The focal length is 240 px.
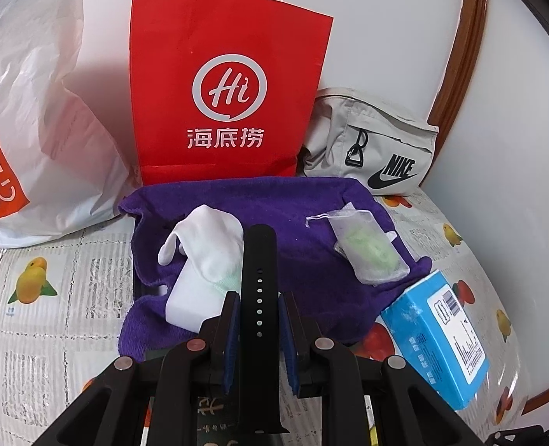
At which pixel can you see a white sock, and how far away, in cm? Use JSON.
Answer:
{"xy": [208, 240], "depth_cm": 19.2}

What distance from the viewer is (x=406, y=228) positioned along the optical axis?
397 mm

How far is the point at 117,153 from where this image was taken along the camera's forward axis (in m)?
0.245

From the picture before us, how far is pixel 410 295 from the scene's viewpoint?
0.208m

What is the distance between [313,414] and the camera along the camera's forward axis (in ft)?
0.527

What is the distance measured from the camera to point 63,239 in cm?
21.6

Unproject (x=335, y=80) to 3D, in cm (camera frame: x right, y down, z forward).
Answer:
(12.3, -28.0, 39.8)

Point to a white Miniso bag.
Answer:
(21,116)

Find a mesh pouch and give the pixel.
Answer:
[367,248]

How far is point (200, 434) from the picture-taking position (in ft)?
0.301

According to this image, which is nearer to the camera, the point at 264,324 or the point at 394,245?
the point at 264,324

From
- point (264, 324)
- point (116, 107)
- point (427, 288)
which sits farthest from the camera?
point (116, 107)

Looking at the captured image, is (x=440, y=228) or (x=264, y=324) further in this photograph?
(x=440, y=228)

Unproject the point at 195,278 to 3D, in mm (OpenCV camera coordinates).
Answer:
(-64, 45, 183)

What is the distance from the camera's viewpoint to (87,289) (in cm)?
18.7

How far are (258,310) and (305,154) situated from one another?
12.55 inches

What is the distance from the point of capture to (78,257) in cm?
20.8

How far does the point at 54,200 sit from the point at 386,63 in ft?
2.032

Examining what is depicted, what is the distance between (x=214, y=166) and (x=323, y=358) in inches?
10.93

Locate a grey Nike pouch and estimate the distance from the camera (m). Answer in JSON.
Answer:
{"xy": [375, 139], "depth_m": 0.358}

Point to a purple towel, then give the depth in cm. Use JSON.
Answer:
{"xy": [282, 209], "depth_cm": 33.3}

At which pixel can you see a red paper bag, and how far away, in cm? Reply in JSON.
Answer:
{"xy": [227, 97], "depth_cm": 24.3}

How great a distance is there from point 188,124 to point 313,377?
0.898ft
